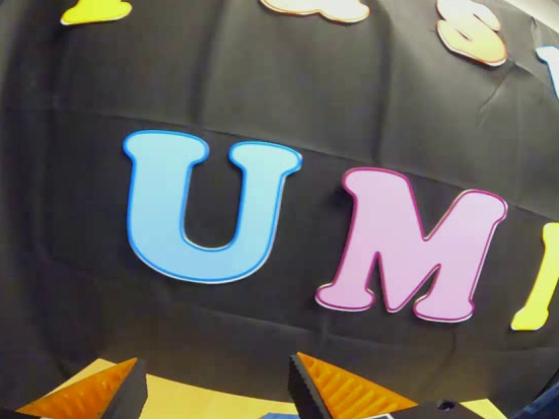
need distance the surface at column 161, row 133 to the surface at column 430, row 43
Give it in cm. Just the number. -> 61.5
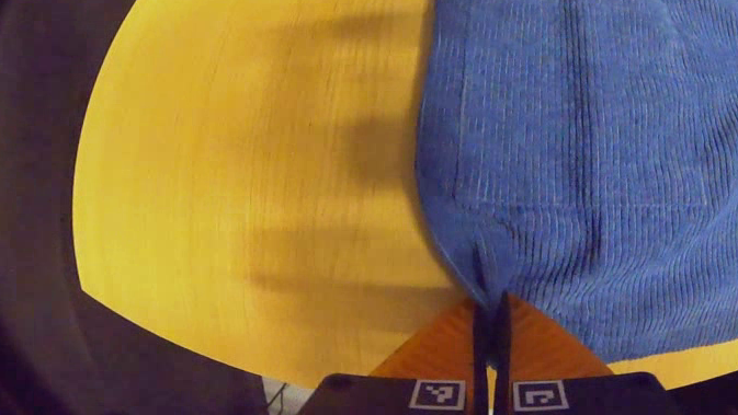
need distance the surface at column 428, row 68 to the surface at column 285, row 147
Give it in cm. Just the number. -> 8.3
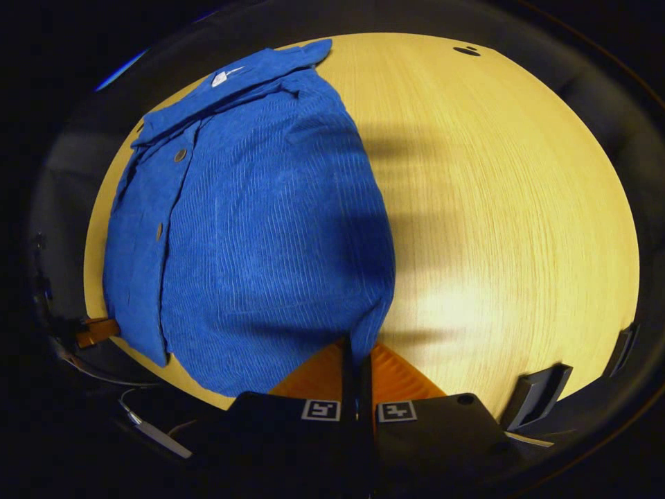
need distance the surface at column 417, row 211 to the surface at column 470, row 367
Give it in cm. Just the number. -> 13.1
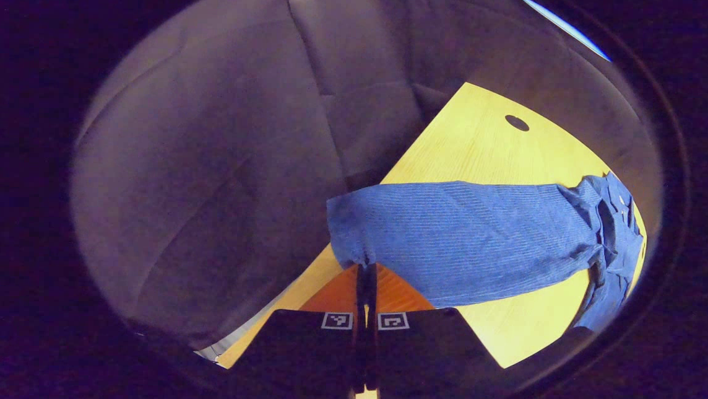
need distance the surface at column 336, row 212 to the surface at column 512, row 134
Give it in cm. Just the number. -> 31.8
